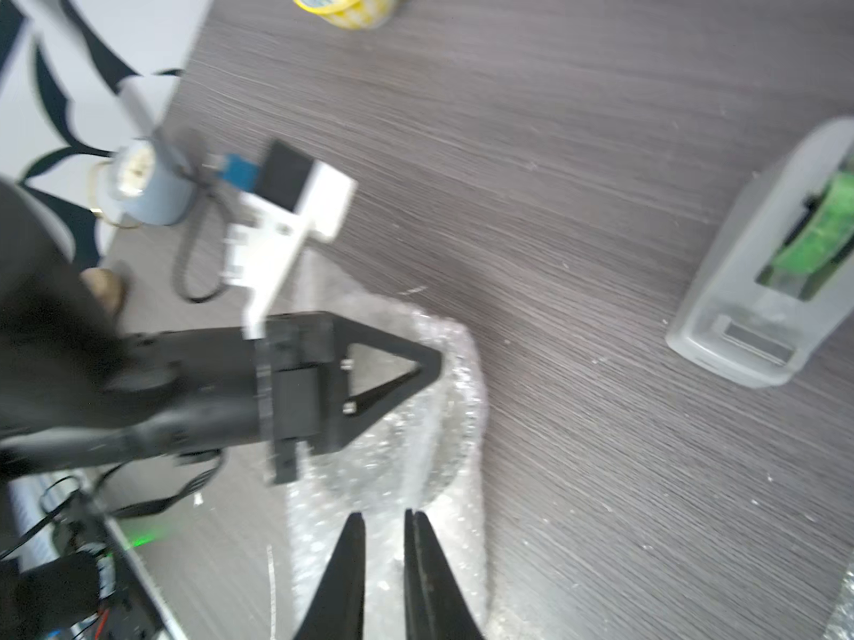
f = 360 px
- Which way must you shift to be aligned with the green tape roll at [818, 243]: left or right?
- Easy: right.
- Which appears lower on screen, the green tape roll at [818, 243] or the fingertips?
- The fingertips are lower in the image.
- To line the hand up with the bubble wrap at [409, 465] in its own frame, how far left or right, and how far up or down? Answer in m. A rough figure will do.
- You'd move 0.01m right and 0.07m down.
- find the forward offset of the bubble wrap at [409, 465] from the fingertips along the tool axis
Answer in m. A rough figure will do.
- Roughly 0.09m ahead of the tips.
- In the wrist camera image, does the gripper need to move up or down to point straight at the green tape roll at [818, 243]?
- Direction: up.
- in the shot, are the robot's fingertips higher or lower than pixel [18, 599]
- In the shot, the robot's fingertips appear higher than pixel [18, 599].
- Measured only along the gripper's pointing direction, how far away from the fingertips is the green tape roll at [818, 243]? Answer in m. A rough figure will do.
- 0.10m from the fingertips.
